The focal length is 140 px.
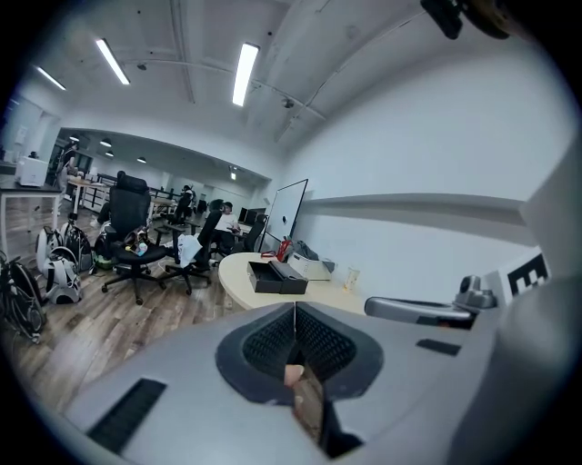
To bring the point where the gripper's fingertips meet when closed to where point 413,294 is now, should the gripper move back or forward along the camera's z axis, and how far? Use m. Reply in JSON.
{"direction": "forward", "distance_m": 0.498}

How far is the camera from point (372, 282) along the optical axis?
879 mm

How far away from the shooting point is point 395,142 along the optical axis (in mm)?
789

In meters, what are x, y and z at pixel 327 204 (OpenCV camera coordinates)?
(0.423, -0.332, 1.583)

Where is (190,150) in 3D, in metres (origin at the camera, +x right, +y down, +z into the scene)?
(-2.372, -1.929, 2.482)

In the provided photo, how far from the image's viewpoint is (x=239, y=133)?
9.305 ft

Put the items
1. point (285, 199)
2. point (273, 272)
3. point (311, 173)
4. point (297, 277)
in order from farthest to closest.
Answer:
point (285, 199) → point (311, 173) → point (273, 272) → point (297, 277)

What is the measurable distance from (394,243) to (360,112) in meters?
1.530

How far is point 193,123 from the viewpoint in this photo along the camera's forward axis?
91.54 inches

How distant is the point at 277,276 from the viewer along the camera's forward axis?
66.1 cm

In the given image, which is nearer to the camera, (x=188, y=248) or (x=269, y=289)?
(x=269, y=289)

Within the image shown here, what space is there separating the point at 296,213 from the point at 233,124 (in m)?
3.062

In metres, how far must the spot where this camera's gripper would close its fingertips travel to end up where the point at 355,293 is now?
0.914

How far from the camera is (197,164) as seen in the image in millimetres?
3751

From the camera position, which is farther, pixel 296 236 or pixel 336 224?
pixel 296 236

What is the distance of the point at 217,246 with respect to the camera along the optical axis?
257.7 cm

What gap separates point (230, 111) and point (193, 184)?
258.0 cm

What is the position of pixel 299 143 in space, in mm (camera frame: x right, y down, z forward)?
(164, -1990, 2718)

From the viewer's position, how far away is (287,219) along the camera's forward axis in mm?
1843

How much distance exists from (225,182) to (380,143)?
4.576 m

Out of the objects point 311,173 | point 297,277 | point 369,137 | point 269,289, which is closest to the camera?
point 269,289

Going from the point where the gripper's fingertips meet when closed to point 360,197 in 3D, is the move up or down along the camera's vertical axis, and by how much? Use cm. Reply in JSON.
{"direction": "up", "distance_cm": 34.9}

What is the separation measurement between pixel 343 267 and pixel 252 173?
311.2 centimetres

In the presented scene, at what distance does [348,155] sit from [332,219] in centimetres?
69.7

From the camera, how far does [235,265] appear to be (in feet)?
2.512

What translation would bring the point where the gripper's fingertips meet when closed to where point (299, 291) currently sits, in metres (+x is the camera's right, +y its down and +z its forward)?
(0.028, 0.230, 0.523)

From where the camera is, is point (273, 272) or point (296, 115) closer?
point (273, 272)
